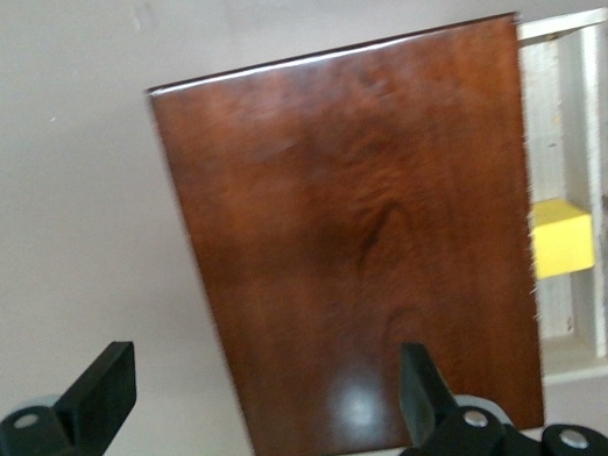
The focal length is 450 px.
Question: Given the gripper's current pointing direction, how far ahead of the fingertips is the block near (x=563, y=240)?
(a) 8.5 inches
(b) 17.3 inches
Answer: a

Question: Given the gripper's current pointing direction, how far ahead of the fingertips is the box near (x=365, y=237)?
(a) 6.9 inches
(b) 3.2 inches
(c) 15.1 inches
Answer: a

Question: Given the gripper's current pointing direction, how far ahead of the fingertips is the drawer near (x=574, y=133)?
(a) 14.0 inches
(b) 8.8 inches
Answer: b

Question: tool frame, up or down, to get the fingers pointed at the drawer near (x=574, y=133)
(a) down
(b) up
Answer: b

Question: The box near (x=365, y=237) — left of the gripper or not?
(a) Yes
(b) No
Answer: b

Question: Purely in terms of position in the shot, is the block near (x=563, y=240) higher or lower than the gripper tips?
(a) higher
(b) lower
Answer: a

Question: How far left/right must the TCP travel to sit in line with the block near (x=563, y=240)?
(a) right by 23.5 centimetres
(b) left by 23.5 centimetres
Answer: a

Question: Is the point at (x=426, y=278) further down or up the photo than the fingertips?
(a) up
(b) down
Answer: a

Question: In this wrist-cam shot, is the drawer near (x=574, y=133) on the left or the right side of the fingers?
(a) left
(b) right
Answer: b

